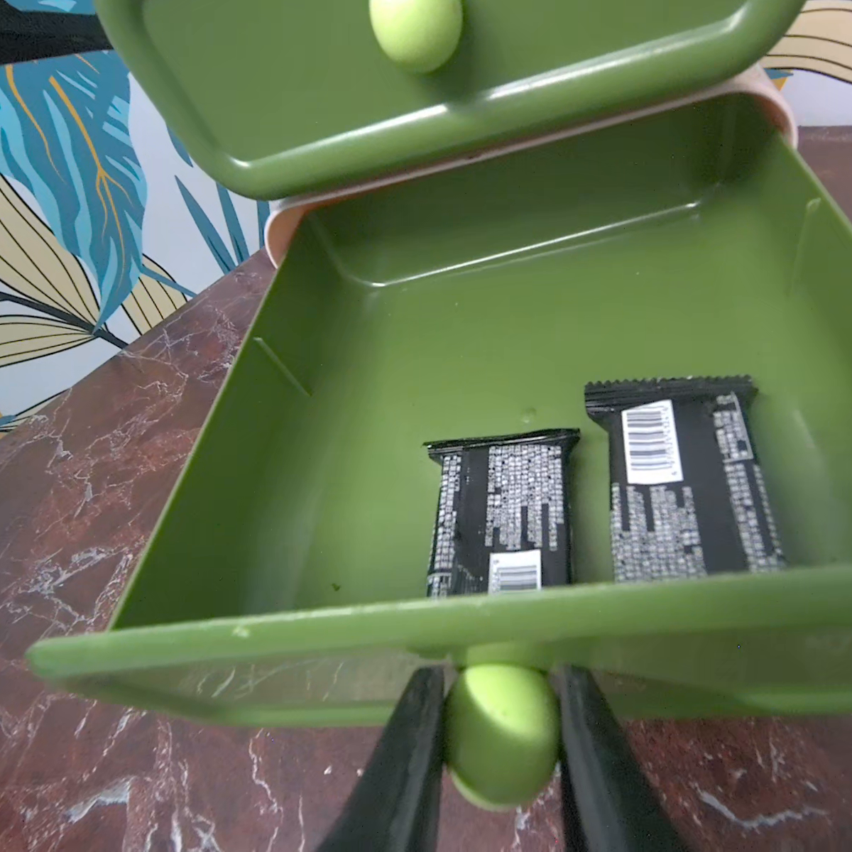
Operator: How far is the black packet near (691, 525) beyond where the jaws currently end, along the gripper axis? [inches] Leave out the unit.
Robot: 1.5
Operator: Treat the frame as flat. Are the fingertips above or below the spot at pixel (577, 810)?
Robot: above
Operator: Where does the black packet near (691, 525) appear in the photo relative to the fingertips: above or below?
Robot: above
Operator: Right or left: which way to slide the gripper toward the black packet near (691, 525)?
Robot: right
